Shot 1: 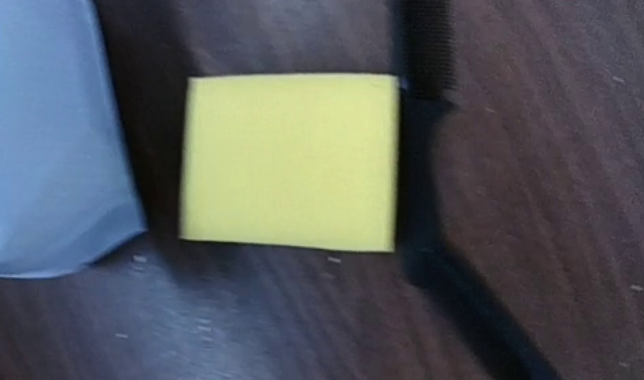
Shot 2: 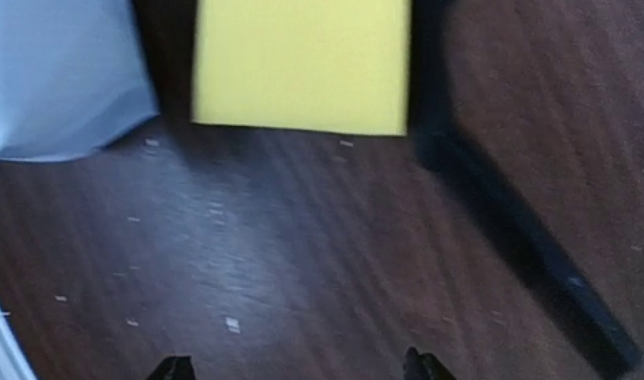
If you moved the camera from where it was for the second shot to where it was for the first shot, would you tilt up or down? up
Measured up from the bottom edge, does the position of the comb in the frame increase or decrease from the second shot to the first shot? decrease
